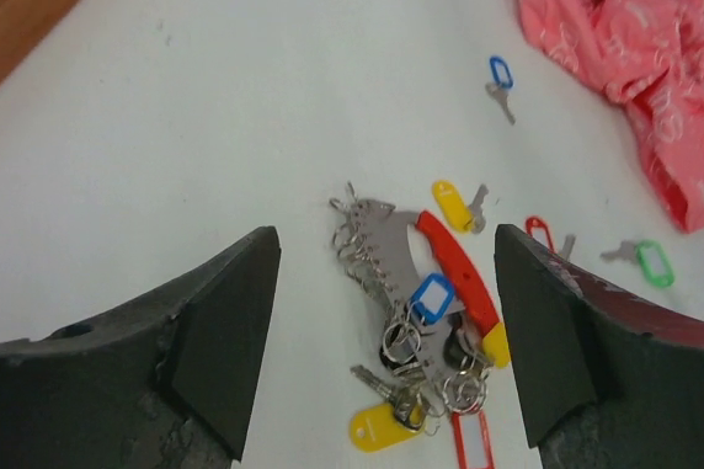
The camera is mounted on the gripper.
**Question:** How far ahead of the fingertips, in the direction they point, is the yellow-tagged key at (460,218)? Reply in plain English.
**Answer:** Moving straight along its axis, the tool tip reaches the level of the yellow-tagged key at (460,218) after 13.6 centimetres.

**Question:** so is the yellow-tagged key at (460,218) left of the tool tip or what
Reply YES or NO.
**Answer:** NO

